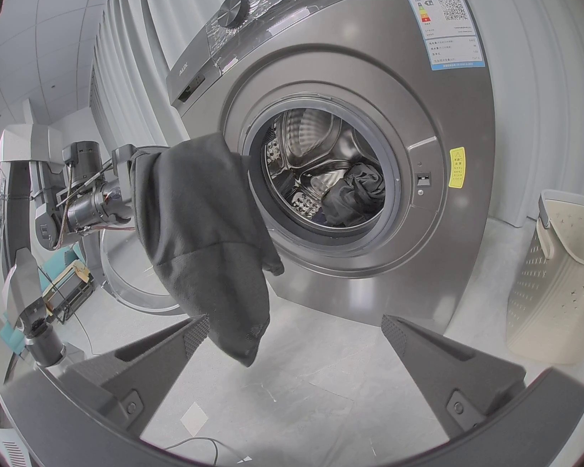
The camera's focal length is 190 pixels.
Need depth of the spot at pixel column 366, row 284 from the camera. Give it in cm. 41.3 cm
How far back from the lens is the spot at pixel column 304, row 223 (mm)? 492 mm
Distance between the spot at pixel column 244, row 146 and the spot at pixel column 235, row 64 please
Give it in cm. 15.8 cm
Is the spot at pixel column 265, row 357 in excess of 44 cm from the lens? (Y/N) Y
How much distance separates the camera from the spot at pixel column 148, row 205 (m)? 0.151 m
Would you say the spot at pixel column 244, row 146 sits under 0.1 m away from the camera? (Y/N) N
